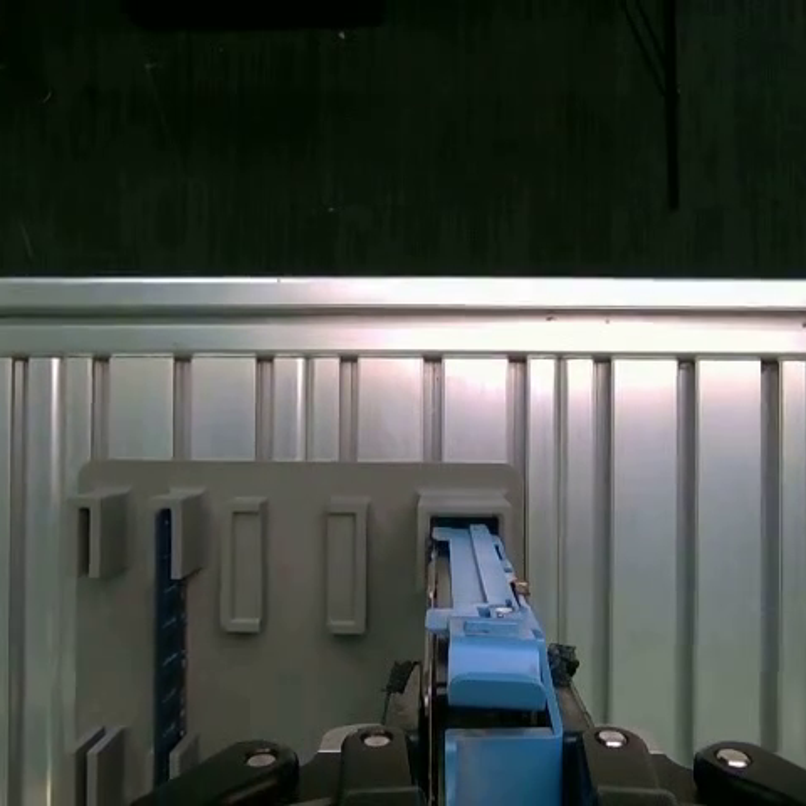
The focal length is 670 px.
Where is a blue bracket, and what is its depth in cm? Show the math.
Location: (496, 664)
Edges: (449, 672), (548, 660)
Apparent size = √((548 - 449)² + (672 - 660)²) = 100 px
Real size ≈ 2.0 cm
Distance from the camera = focal length × real size / apparent size = 670 × 2.0 / 100 = 13.4 cm
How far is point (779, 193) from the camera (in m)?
1.138
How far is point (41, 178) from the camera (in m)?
1.144
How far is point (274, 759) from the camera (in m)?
0.101
